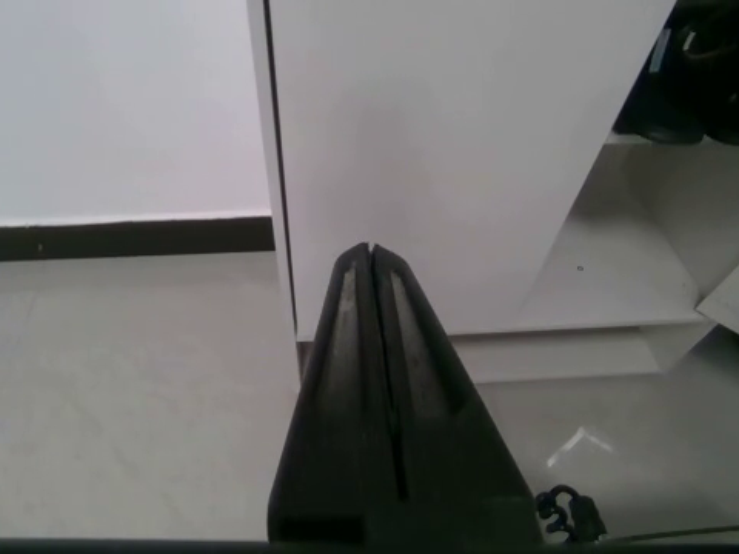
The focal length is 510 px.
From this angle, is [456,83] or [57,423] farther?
[57,423]

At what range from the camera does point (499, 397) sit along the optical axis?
64.6cm

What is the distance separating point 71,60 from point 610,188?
2.159ft

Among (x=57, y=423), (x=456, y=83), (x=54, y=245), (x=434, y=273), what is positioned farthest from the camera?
(x=54, y=245)

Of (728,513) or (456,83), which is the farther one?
(728,513)

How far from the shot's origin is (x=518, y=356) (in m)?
0.660

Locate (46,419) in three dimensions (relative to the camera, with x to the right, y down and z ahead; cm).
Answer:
(-38.9, 17.2, 57.4)

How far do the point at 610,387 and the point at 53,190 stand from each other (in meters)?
0.769

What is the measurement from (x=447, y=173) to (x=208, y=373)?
414 mm

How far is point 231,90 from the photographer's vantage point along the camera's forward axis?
0.564 m

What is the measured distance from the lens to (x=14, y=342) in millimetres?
627

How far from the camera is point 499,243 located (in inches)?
17.10

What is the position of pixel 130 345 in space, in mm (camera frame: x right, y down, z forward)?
(-315, 90, 638)

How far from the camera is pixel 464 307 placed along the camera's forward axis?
1.641 feet

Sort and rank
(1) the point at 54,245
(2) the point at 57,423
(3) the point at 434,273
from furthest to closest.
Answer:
(1) the point at 54,245 > (2) the point at 57,423 > (3) the point at 434,273

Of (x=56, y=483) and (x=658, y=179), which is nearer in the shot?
(x=56, y=483)

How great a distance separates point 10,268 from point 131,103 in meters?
0.341

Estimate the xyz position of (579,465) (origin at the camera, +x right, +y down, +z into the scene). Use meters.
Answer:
(0.244, 0.220, 0.604)

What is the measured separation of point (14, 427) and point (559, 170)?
2.115 ft

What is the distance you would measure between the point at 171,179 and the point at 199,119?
0.329ft

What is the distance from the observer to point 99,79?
53.5 cm

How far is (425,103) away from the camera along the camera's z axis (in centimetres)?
32.4

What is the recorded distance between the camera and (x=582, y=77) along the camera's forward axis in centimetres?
32.6
